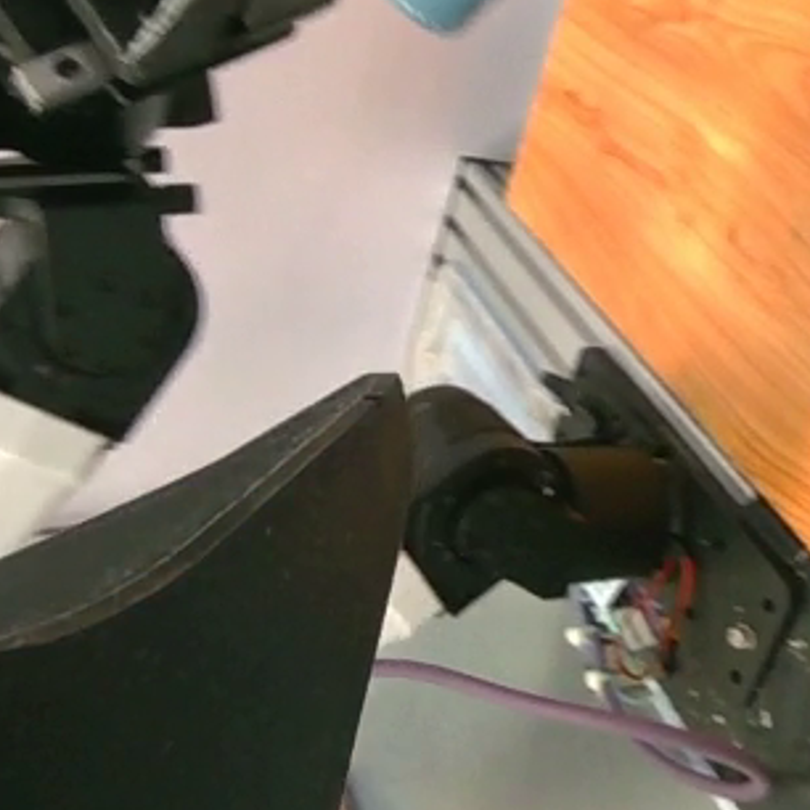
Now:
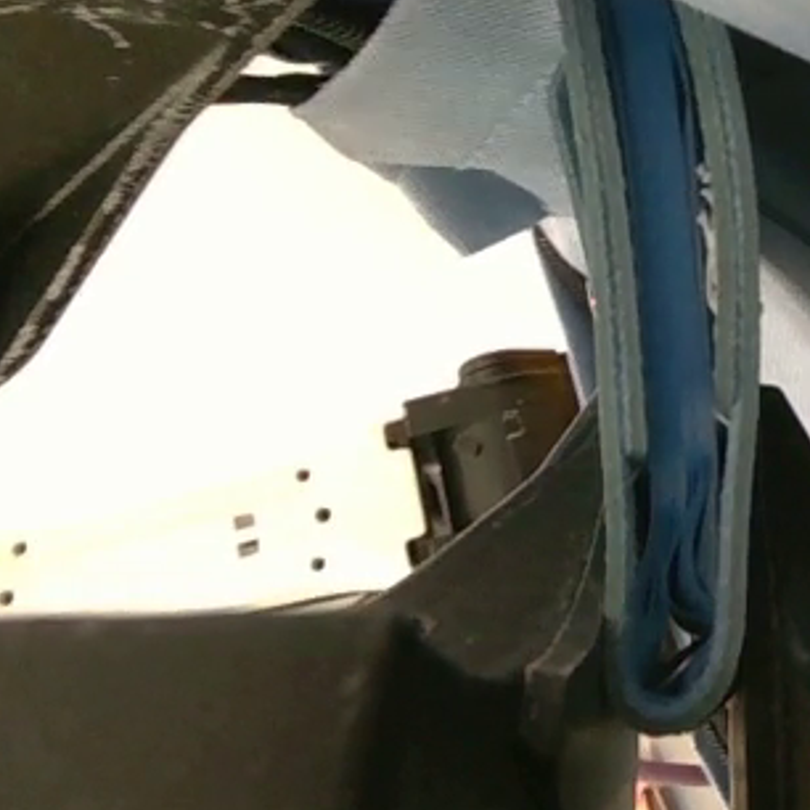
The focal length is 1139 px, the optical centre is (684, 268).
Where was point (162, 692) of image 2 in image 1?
on the gripper
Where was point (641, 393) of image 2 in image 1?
moved
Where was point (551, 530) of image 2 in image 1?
on the gripper
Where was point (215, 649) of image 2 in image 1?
on the gripper
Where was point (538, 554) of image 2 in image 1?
on the gripper
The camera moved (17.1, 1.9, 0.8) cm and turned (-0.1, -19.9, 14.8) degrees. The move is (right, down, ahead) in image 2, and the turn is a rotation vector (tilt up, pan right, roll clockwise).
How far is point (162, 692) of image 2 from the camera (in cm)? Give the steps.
In image 1: it moves with the camera, so can't triangulate
Depth by eye ~ 3.3 cm
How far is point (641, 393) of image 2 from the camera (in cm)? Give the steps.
In image 1: it moved, so can't triangulate
Depth by eye ~ 10.1 cm
